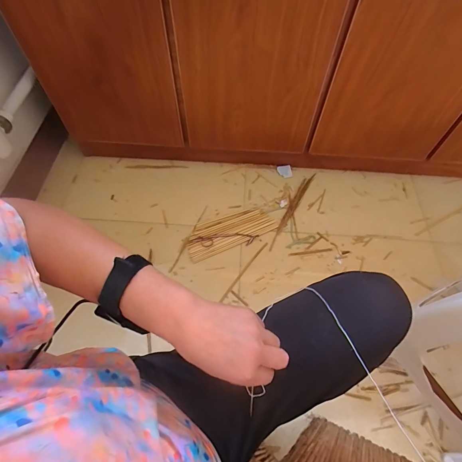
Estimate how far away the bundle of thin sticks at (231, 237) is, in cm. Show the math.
Opposite edges: (187, 252), (275, 220)
Actual size ≈ 27.9 cm
Size in pixels = √((275 − 187)² + (252 − 220)²) = 94 px
Focal length ≈ 300 px
Distance from the camera = focal length × actual size / size in pixels = 300 × 27.9 / 94 = 89.0 cm
